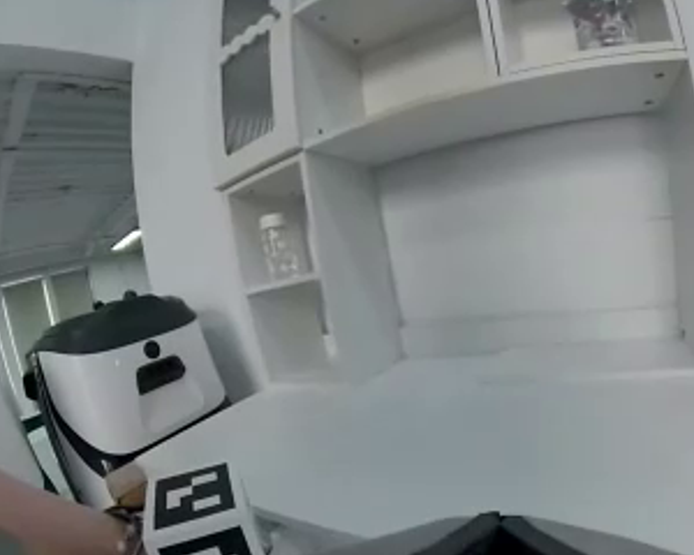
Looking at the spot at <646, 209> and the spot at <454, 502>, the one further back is the spot at <646, 209>.
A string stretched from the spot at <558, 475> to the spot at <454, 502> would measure 4.6 inches.
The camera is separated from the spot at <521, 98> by 20.3 inches.
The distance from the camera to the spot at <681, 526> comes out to 5.6 inches.
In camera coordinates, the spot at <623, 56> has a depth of 14.1 inches.
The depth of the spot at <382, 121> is 24.3 inches.
